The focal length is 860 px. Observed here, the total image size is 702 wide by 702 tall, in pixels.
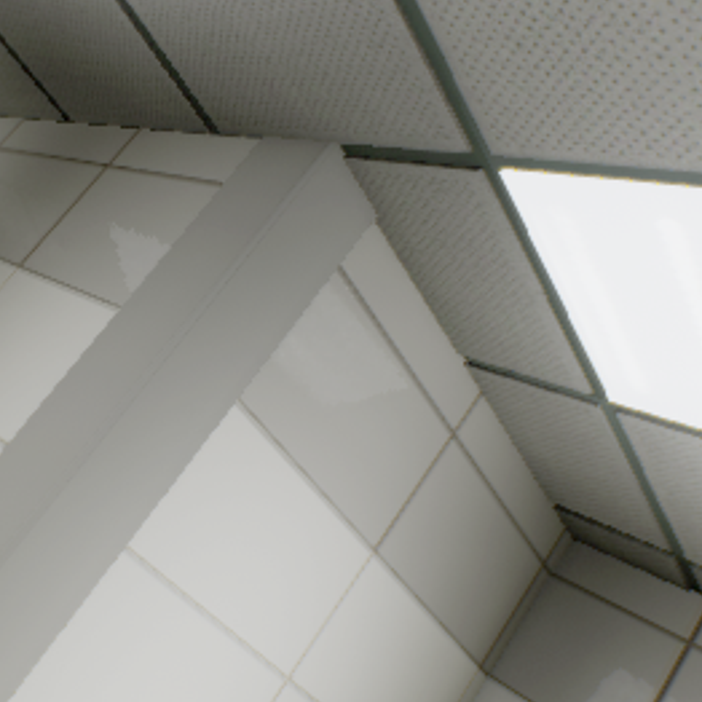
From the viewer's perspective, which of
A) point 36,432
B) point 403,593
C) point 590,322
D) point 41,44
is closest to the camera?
point 36,432

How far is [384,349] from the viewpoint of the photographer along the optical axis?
9.21ft

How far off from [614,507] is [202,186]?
1.92 m

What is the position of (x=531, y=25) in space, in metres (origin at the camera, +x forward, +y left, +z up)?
(1.66, -0.32, 0.61)

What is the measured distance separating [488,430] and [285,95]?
1.57m

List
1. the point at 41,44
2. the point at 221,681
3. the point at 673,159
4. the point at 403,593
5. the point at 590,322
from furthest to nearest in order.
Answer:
the point at 403,593, the point at 41,44, the point at 221,681, the point at 590,322, the point at 673,159

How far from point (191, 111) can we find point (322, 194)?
0.62 m

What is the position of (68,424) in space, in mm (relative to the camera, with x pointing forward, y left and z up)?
(2124, 733, -190)

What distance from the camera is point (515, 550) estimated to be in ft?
12.1

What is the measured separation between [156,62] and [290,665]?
1.97 metres

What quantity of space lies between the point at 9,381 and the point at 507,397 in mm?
1692

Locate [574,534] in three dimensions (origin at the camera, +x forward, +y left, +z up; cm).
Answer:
(395, -88, -75)

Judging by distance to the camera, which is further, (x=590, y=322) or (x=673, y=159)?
(x=590, y=322)

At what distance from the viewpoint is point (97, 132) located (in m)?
3.22

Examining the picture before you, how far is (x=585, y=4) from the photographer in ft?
5.12

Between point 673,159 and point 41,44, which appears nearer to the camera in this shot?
point 673,159

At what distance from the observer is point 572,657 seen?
147 inches

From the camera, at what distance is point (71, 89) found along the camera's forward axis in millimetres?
3083

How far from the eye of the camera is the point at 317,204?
2394 mm

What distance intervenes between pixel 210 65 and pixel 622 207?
1.16m

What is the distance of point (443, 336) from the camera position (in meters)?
3.01

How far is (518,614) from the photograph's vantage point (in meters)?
3.85

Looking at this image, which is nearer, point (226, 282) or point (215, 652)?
point (226, 282)
